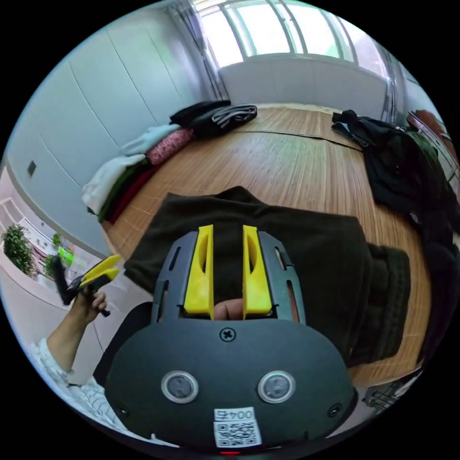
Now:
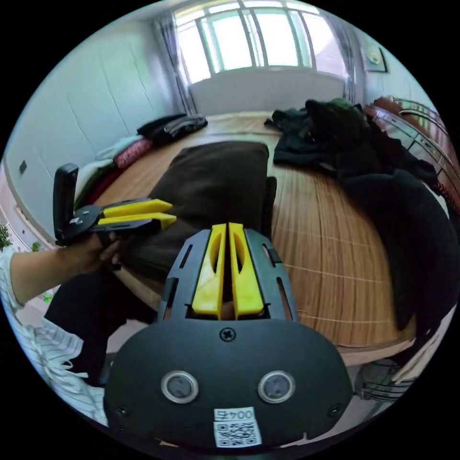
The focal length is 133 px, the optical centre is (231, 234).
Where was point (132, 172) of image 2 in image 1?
[174, 172]
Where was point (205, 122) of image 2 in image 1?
[255, 112]
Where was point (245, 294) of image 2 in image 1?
moved
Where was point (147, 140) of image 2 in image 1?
[186, 130]
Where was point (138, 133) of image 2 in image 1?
[172, 122]
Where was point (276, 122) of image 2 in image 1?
[351, 131]
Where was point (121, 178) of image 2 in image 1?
[159, 179]
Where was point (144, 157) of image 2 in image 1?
[184, 151]
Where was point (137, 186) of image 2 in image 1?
hidden
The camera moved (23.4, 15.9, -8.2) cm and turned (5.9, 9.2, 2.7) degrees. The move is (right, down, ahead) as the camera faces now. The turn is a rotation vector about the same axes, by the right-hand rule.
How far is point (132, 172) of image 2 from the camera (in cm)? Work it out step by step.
Same point in image 1: (174, 172)
Lens distortion: too large to triangulate
Depth by eye: about 66.4 cm
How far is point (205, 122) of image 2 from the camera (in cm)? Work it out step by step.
Same point in image 1: (255, 112)
Lens distortion: too large to triangulate
Depth by eye: about 90.7 cm
